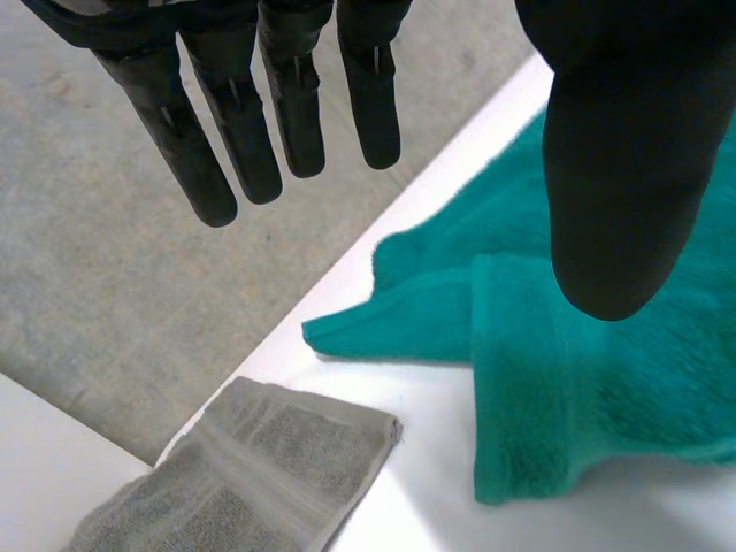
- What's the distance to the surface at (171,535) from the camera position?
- 34.5 cm.
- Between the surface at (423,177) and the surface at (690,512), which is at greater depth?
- The surface at (423,177).
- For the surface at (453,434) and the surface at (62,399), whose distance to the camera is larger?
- The surface at (62,399).
